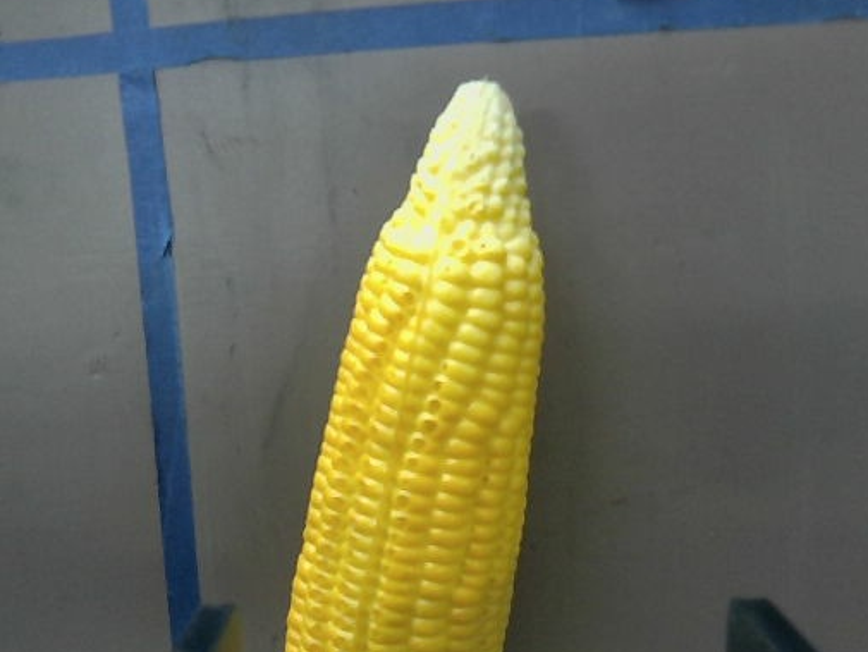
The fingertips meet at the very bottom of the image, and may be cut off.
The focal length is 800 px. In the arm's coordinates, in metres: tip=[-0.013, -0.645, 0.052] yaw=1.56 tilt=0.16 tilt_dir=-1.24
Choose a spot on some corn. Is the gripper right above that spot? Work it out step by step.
Corn: pixel (413, 530)
Going straight down, the gripper lands at: (479, 604)
Offset right in the image ≈ -0.014 m
Offset up in the image ≈ 0.017 m
Image right, in the arm's axes = (cos(yaw), sin(yaw)) = (cos(1.56), sin(1.56)) = (0.011, 1.000)
Image up, in the arm's axes = (-sin(yaw), cos(yaw)) = (-1.000, 0.011)
Move = offset right * image right + offset up * image up = -0.014 * (0.011, 1.000) + 0.017 * (-1.000, 0.011) = (-0.017, -0.014) m
New position = tip + move = (-0.013, -0.645) + (-0.017, -0.014) = (-0.030, -0.659) m
Length of the move = sqrt((-0.017)^2 + (-0.014)^2) = 0.022 m
Lined up (within 0.02 m)? 0.022 >= 0.02, so no
